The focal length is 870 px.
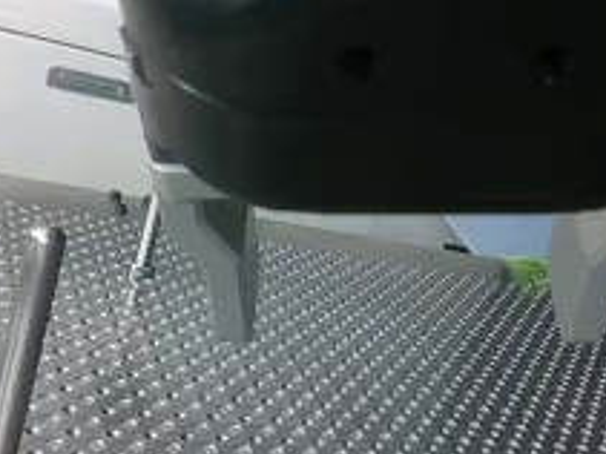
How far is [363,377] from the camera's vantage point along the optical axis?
1.981 ft

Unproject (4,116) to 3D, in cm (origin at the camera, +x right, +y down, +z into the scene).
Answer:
(-39.2, -14.4, 118.2)

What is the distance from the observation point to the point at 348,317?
0.692m

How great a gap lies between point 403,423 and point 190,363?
14.3cm

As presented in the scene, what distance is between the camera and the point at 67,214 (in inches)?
28.30

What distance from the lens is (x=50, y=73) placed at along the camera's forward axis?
1.177 m

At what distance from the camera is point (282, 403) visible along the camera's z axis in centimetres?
53.9

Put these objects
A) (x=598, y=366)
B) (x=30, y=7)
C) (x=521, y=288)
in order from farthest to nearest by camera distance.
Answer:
(x=30, y=7), (x=521, y=288), (x=598, y=366)

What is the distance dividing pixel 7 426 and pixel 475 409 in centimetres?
38.4

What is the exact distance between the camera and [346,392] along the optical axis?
1.889 ft

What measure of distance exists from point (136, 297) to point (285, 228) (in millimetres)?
258

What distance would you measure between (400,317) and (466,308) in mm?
95

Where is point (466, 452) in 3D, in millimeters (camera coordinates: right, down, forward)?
(105, 145, 549)

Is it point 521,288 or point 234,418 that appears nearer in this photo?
point 234,418

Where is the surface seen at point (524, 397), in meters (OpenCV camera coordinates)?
(0.168, 0.130, 0.651)

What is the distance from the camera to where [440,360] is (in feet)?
2.196

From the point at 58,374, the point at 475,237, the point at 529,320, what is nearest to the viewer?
the point at 58,374

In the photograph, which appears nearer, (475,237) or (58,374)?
(58,374)

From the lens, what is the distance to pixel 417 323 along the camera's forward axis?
72.6cm

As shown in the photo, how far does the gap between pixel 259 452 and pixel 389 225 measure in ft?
3.080

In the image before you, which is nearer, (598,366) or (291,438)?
(291,438)

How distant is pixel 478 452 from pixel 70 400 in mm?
256

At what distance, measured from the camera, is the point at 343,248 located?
846 millimetres
